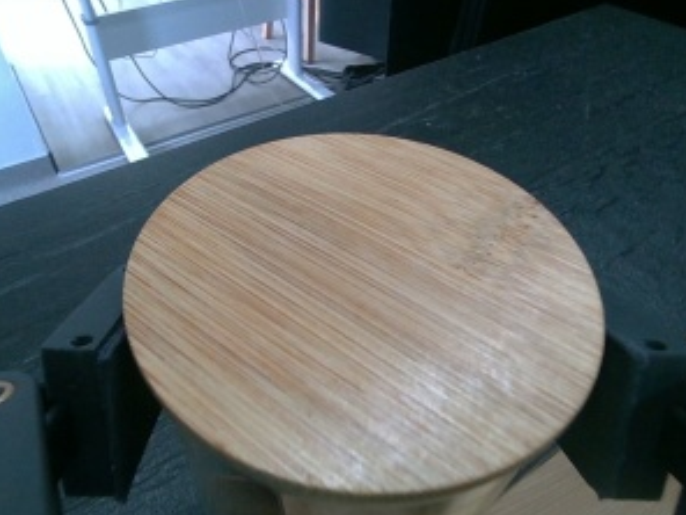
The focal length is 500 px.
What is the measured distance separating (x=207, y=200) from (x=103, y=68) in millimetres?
1746

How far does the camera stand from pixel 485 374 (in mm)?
56

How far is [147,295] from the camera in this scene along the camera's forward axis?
6.0cm

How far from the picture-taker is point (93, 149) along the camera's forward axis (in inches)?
64.83

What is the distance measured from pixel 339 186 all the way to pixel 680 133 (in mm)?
261

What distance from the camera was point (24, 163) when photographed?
1471mm

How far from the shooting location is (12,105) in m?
1.421

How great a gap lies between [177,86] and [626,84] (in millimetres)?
1971

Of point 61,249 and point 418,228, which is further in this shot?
point 61,249

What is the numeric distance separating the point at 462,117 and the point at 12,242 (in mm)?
223

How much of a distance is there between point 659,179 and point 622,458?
20.6 centimetres

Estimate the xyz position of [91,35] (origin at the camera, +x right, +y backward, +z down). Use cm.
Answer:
(-78.1, -148.9, -68.8)

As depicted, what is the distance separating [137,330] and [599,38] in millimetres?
385

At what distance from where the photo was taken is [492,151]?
0.818 feet

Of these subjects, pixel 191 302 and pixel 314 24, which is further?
pixel 314 24

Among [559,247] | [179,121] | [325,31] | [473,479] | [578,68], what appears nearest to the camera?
[473,479]

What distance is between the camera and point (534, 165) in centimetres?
24.3

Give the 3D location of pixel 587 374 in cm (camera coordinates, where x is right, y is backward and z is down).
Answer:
(2.7, -5.8, 1.3)

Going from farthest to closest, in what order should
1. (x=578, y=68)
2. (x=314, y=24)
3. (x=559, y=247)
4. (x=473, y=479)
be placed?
(x=314, y=24)
(x=578, y=68)
(x=559, y=247)
(x=473, y=479)

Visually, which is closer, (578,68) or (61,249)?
(61,249)

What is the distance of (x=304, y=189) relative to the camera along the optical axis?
7.5 cm

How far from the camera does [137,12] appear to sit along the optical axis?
5.025 feet

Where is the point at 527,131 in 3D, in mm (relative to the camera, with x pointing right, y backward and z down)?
(93, -264, -64)
